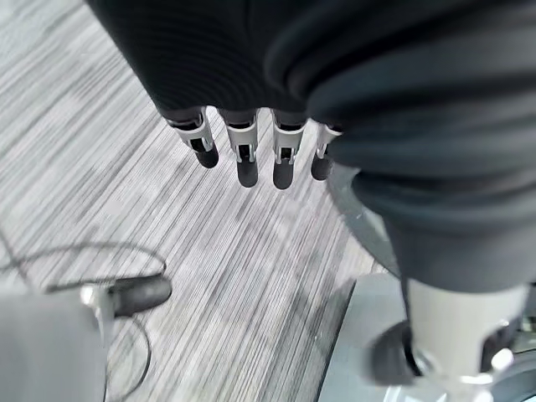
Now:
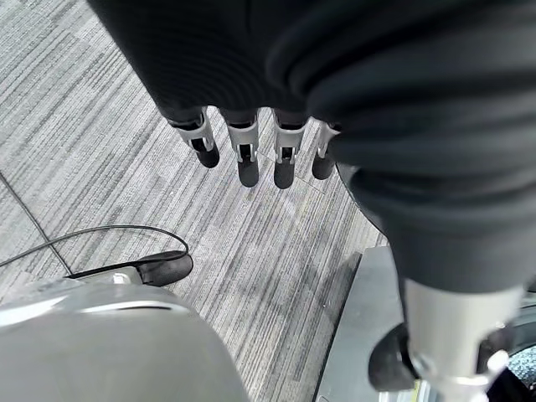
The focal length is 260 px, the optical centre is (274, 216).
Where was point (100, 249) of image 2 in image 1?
[72, 270]
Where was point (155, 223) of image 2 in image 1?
[134, 243]
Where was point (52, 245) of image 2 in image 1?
[18, 265]
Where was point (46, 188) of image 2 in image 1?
[19, 204]
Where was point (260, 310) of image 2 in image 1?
[244, 342]
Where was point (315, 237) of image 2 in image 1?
[306, 262]
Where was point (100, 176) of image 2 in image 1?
[78, 192]
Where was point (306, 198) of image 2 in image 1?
[298, 220]
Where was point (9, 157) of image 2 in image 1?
out of view
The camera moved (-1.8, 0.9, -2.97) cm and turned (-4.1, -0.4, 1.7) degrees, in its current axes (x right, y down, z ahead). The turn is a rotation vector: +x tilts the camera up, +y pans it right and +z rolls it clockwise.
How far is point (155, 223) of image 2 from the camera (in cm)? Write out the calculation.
Match in image 1: (134, 243)
Lens distortion: small
Corrected for the turn = (134, 243) rotated by (4.1, 0.4, -1.7) degrees = (138, 228)
Shift in x = 138 - 155 = -17 px
Pixels from centre = 138 - 274 = -136 px
Depth = (focal length * move right - pixels from centre * move ahead) / shift = (260 * (-1.8) - (-136) * (-2.97)) / (-17) = (-468 - 403.92) / (-17) = -871.92 / (-17) = 51.3 cm
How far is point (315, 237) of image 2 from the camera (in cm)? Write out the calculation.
Match in image 1: (306, 262)
Lens distortion: small
Corrected for the turn = (306, 262) rotated by (4.1, 0.4, -1.7) degrees = (309, 242)
Shift in x = 309 - 315 = -6 px, too small to triangulate
Depth by eye ≈ 64.6 cm
